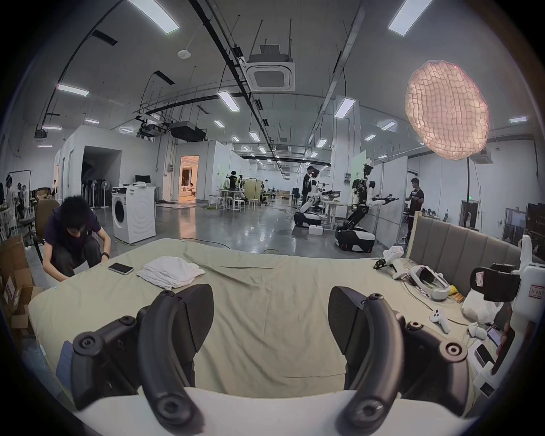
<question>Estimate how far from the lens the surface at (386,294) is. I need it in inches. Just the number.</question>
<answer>22.4</answer>
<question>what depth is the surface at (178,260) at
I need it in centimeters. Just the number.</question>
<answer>68.2</answer>
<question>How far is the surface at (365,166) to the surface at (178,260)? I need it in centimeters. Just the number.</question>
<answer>297.2</answer>
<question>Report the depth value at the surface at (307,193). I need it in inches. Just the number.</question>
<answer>162.2</answer>
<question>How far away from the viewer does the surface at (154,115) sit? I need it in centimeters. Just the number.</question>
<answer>448.7</answer>
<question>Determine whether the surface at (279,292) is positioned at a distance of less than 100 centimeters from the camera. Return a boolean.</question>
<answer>true</answer>
